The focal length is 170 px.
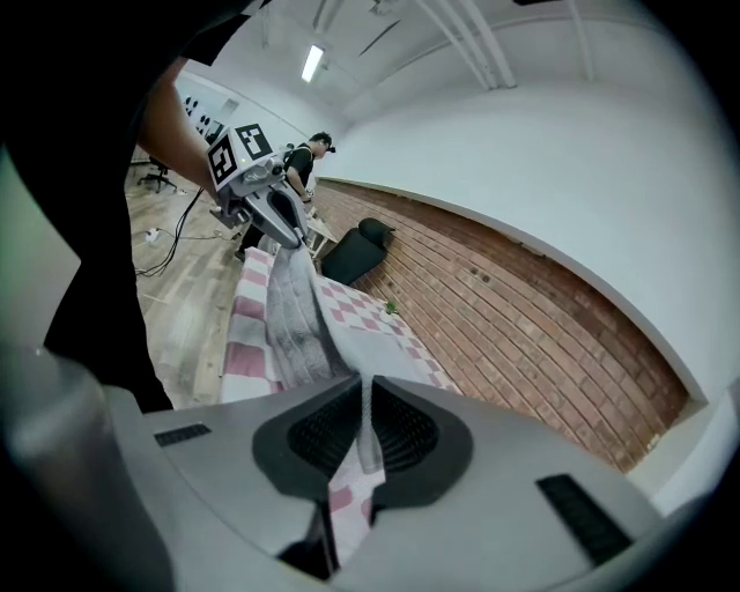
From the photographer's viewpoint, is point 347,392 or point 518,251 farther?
point 518,251

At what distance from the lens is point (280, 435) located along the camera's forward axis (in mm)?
45

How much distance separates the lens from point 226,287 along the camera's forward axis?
1274 millimetres

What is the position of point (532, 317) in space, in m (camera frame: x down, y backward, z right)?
(0.102, -0.559, 0.648)

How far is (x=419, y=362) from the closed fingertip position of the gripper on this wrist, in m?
0.629

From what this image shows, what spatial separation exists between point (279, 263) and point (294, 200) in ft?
0.357

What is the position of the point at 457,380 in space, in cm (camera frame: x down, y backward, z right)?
(39.8, -69.0, 38.0)

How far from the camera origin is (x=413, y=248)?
1.116m

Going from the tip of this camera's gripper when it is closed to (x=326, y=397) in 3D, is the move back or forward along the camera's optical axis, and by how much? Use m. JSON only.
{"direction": "back", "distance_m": 0.028}

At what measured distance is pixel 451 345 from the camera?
76.6 cm

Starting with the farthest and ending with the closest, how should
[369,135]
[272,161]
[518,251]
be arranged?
[369,135], [518,251], [272,161]

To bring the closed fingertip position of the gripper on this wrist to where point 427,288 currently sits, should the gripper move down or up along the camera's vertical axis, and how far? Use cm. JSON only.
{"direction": "up", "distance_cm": 7.4}

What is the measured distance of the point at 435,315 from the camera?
0.874m

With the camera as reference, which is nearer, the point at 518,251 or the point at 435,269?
the point at 518,251

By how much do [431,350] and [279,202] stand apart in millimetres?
851

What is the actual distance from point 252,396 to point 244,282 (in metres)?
0.302

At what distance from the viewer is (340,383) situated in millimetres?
96

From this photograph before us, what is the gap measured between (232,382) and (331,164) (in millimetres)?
3898

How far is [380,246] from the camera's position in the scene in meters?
1.210

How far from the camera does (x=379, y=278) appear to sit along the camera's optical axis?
4.074ft

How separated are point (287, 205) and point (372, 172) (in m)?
1.743

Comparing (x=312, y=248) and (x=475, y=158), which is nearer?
(x=475, y=158)

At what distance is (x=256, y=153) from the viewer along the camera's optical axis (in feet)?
0.566

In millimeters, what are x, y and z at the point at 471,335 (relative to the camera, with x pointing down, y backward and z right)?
(198, -718, 446)

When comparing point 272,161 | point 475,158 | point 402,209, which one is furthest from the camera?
point 402,209

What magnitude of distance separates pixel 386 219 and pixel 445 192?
1.962ft

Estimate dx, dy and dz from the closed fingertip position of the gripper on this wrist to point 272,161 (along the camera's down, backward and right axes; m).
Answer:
(-0.243, -0.091, -0.138)
